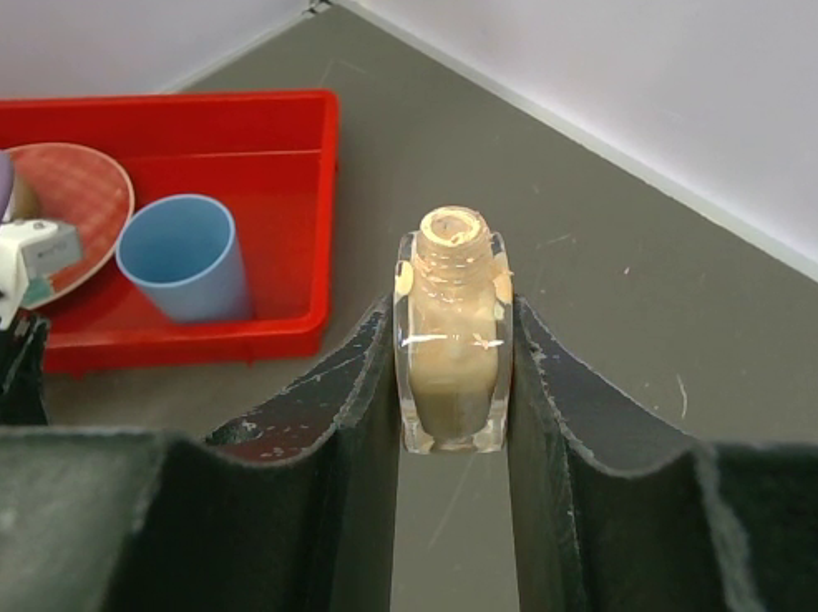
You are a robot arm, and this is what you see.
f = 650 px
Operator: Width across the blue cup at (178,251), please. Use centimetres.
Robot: 8.4 cm
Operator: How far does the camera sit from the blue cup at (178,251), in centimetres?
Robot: 54.2 cm
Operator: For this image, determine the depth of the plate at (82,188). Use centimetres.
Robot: 66.9 cm
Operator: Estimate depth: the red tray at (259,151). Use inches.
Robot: 28.8 in
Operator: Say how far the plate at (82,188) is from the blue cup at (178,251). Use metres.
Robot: 0.212 m
